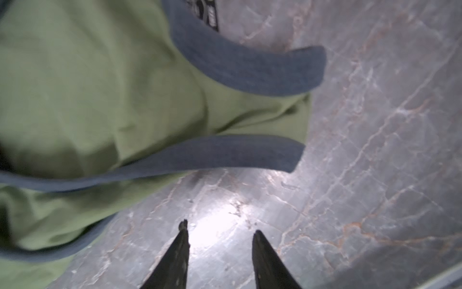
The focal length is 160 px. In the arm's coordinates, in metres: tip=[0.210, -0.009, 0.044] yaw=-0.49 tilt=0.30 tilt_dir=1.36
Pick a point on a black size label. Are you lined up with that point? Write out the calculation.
Black size label: pixel (209, 13)
Where the gripper would land: (223, 202)
Gap right in the picture ≈ -0.009 m
Gap up in the picture ≈ 0.127 m
Picture right, in the arm's axes = (cos(yaw), sin(yaw)) = (cos(-0.49), sin(-0.49)) = (0.882, -0.471)
Picture up, in the arm's axes = (-sin(yaw), cos(yaw)) = (0.471, 0.882)
Move = gap right · picture right + gap up · picture up = -0.009 · (0.882, -0.471) + 0.127 · (0.471, 0.882) = (0.052, 0.116) m
Target = tip + move = (0.210, -0.009) + (0.052, 0.116) = (0.262, 0.107) m
Distance to move = √(0.052² + 0.116²) = 0.127 m
Lined up (within 0.02 m)? 0.127 ≥ 0.02, so no
